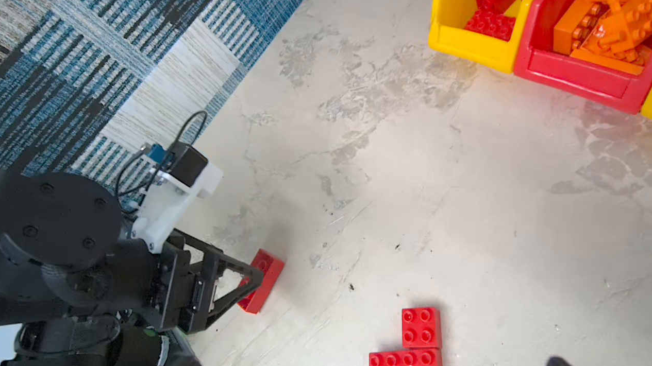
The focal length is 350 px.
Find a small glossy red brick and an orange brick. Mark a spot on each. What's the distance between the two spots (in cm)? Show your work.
Small glossy red brick: pixel (419, 320), depth ≈ 31.6 cm
Orange brick: pixel (632, 19), depth ≈ 29.9 cm
Offset across the image ≈ 30.8 cm
Depth offset = 31.6 − 29.9 = 1.7 cm
Total distance = √(offset across the image² + depth offset²) = √(30.8² + 1.7²) = 30.8 cm
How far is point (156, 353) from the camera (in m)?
0.432
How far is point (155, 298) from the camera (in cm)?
28.7
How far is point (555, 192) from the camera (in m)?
0.330
